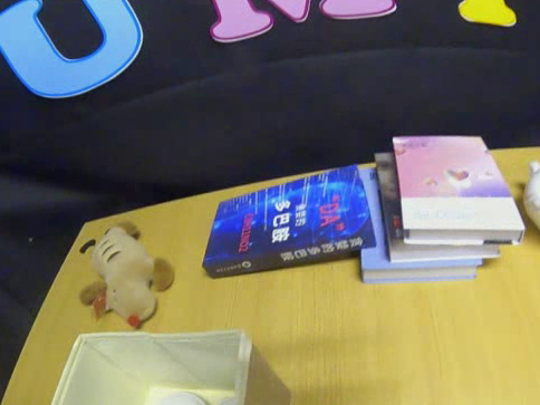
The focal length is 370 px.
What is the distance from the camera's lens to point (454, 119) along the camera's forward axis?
0.733 meters

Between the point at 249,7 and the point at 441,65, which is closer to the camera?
the point at 249,7

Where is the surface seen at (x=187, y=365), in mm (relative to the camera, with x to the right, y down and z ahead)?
(-82, 187, 328)

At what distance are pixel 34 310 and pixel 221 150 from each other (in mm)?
794

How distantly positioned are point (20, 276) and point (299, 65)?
980 millimetres

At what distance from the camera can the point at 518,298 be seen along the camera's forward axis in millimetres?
396

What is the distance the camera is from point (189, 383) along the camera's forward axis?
37.3 cm

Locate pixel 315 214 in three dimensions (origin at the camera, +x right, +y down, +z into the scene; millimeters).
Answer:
(67, 20, 545)

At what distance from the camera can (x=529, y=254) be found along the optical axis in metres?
0.448

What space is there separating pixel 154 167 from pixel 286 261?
0.444m

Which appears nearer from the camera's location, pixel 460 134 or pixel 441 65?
pixel 441 65

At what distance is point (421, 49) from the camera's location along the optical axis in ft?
2.087

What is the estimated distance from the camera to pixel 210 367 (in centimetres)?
32.8

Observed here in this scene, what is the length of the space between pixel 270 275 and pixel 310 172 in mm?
360

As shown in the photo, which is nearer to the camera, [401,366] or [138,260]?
[401,366]

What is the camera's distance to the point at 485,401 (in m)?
0.298

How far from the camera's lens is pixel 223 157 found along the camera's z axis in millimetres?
798

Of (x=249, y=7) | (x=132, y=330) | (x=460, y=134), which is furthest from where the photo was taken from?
(x=460, y=134)

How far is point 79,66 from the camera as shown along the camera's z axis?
0.623m

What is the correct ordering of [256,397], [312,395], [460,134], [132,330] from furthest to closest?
[460,134] > [132,330] > [312,395] > [256,397]

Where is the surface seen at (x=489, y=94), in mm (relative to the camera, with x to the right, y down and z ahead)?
(491, -309, 690)

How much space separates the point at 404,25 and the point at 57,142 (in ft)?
2.586

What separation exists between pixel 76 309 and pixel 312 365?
1.548 ft
